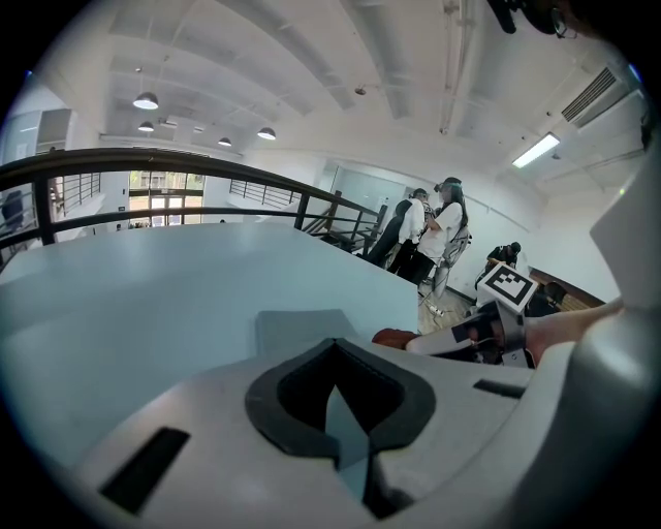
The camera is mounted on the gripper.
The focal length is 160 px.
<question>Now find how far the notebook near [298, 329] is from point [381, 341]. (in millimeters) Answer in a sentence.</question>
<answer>As the crow flies, point [381, 341] to the notebook near [298, 329] is 122mm.</answer>
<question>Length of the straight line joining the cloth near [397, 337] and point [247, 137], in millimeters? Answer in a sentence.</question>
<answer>In the real scene, the cloth near [397, 337] and point [247, 137] are separated by 8154mm, point to point.</answer>
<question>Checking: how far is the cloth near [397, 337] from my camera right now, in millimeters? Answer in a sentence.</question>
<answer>In this image, the depth of the cloth near [397, 337] is roughly 184mm.</answer>
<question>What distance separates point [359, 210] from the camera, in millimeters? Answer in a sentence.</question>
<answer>Along the camera's viewing axis, point [359, 210] is 2239mm out.</answer>
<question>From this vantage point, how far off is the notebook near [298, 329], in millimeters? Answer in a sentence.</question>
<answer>The camera is separated from the notebook near [298, 329] by 225mm.</answer>
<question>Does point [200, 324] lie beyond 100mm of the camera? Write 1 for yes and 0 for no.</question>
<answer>1</answer>
